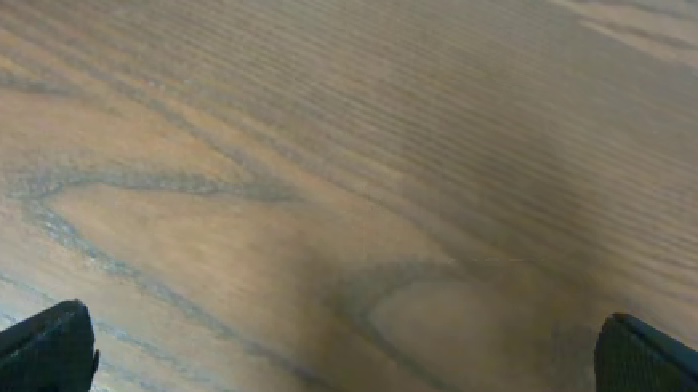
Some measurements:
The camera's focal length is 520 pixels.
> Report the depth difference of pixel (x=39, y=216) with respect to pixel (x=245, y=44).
-50 millimeters
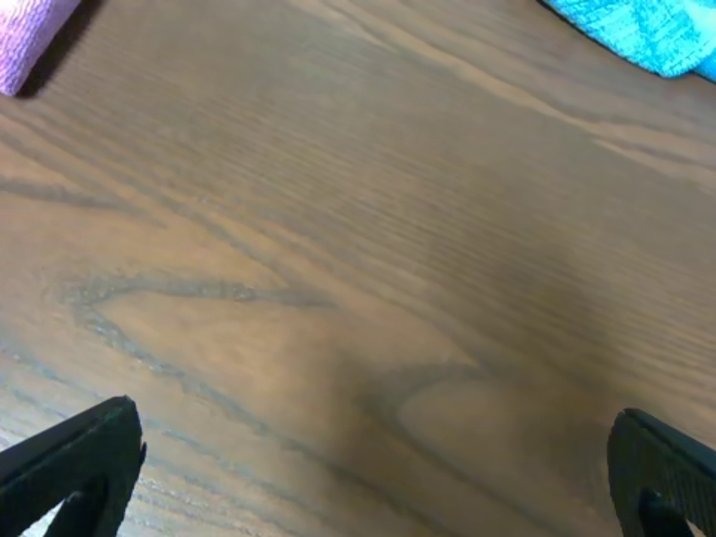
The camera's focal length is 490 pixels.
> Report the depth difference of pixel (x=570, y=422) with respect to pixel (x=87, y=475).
145 millimeters
